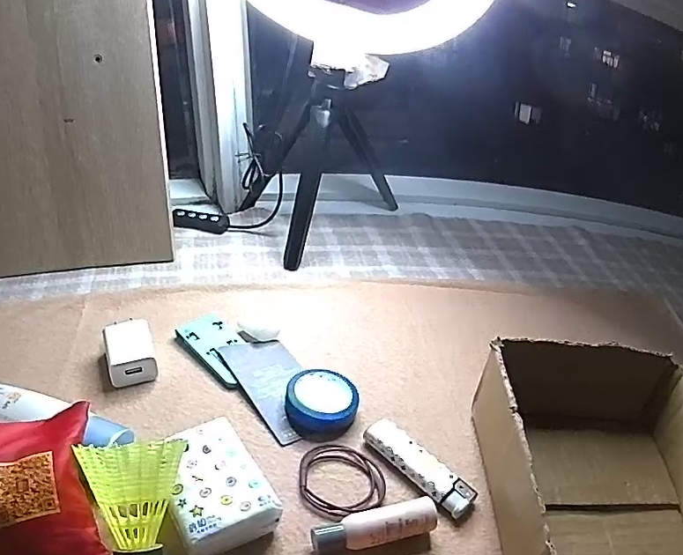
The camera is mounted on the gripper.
Q1. I want to know how far the open cardboard box at pixel (630, 514) is from the camera. Give it in inches. Roughly is fine. Just the number.
A1. 12

Q2. Depth reading at the blue round tin at pixel (322, 401) (inches)? Roughly is fine. Just the number.
A2. 14

Q3. Give me the depth of the white charger at pixel (129, 352). Give it in inches. Roughly is fine. Just the number.
A3. 15

Q4. I want to know how far the lighter at pixel (419, 469) is from the camera. Give it in inches. Roughly is fine. Just the number.
A4. 13

Q5. how far apart the yellow shuttlecock at pixel (137, 500) and the pink bottle at pixel (379, 527)
Give it in inches. Roughly is fine. Just the number.
A5. 5

Q6. Work out how far the tissue pack at pixel (229, 487) is from the camera's viewpoint. Give it in inches. Roughly is fine. Just the number.
A6. 11

